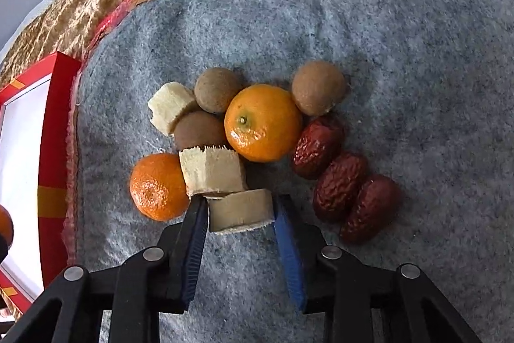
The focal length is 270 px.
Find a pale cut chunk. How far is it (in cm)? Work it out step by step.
Position in the image: (239, 211)
Opposite edges: (238, 192), (243, 231)
Apparent size = √((243 - 238)² + (231 - 192)²) = 39 px
Actual size ≈ 1.6 cm
Depth = focal length · actual size / apparent size = 270 · 1.6 / 39 = 11.1 cm
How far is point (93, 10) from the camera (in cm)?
19.9
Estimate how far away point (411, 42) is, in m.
0.088
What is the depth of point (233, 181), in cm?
11.2
